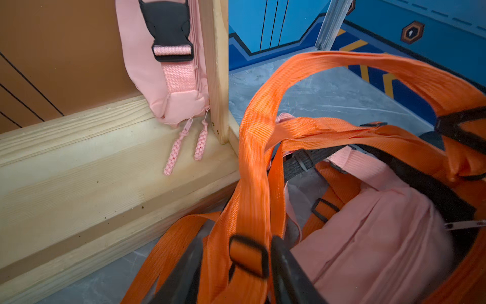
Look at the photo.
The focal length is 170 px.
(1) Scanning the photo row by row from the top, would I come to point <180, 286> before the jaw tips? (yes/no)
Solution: no
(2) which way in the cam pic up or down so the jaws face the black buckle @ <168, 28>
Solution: up
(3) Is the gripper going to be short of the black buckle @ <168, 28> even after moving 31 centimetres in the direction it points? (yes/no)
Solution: no
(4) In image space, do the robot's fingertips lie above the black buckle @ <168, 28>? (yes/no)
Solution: no
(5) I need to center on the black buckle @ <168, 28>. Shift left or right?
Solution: left
